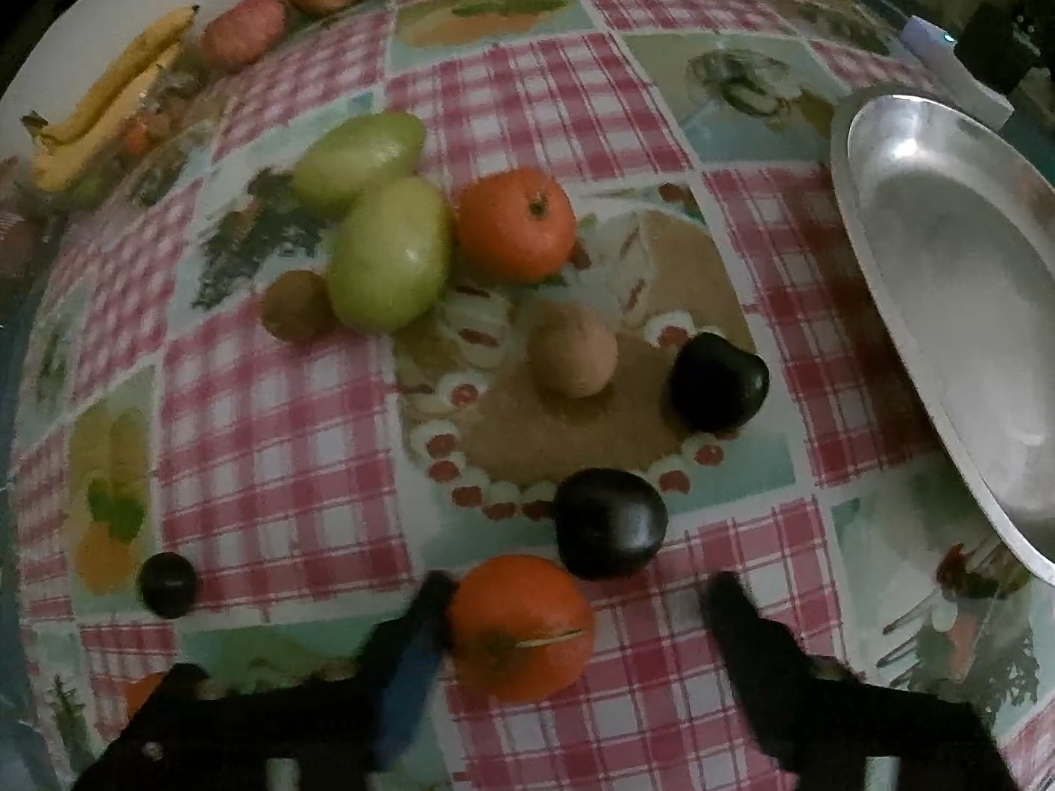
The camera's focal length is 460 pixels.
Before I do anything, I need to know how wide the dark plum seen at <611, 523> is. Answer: about 0.028 m
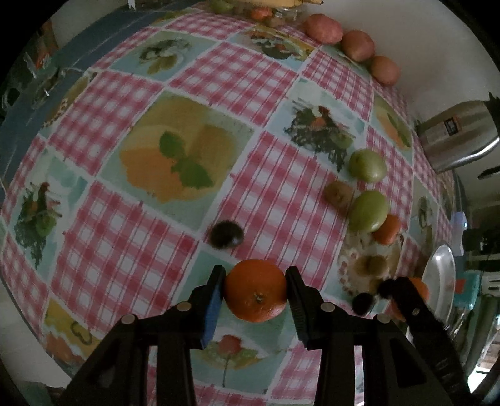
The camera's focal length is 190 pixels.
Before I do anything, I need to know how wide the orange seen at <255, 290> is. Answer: about 0.034 m
